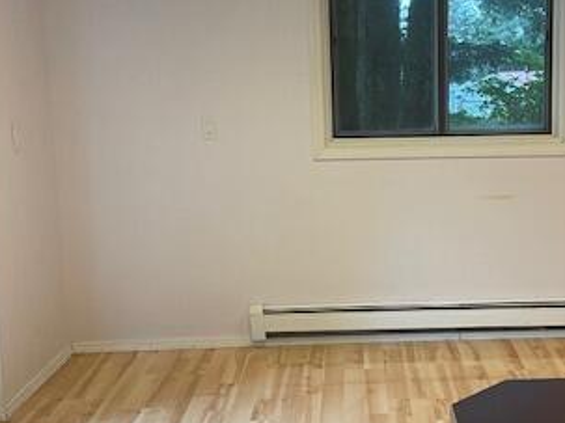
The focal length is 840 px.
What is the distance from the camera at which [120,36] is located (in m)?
4.00

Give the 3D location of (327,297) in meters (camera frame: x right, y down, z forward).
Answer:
(0.22, 0.42, 4.15)

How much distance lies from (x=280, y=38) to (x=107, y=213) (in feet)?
3.87

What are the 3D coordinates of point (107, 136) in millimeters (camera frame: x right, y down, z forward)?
(-811, -351, 4090)

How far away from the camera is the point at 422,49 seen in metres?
4.02

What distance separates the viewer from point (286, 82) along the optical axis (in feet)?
13.0

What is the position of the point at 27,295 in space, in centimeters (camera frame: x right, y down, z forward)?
(-109, 36, 381)

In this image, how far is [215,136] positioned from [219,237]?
1.60 ft

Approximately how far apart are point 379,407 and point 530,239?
1.21m

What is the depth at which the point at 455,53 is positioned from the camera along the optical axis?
4013 millimetres

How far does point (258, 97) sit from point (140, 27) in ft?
2.04

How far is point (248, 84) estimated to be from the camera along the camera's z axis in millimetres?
3993

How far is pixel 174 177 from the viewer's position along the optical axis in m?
4.10

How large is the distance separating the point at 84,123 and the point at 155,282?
2.71 ft

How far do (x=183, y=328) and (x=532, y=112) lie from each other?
6.68 feet

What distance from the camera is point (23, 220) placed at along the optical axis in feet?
12.4

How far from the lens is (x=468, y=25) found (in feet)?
13.1

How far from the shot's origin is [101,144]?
410 cm
